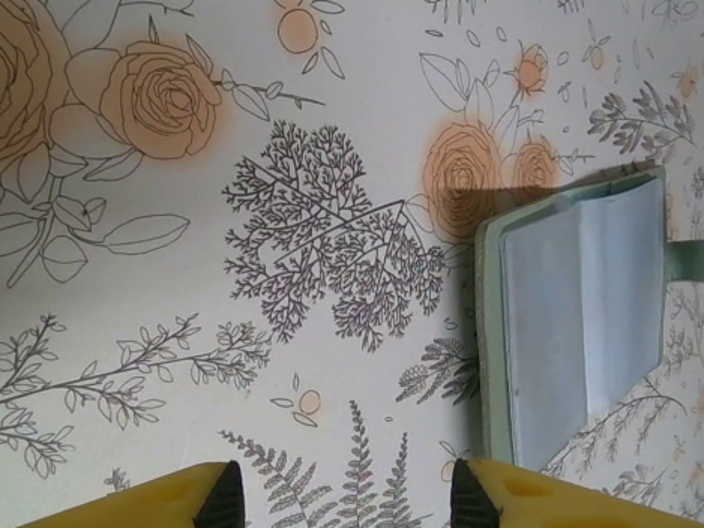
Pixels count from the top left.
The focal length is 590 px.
Looking at this photo, what's the depth of the surface at 617,131, in cm? Tell me briefly.
Answer:
Depth: 26.5 centimetres.
So is the surface at 305,171 further from the camera than 7.4 centimetres, would you say? Return a boolean.
Answer:
true
How far are the surface at 95,281 and the surface at 305,171 from each other, in cm? Tell me briefly.
Answer:
approx 6.2 centimetres
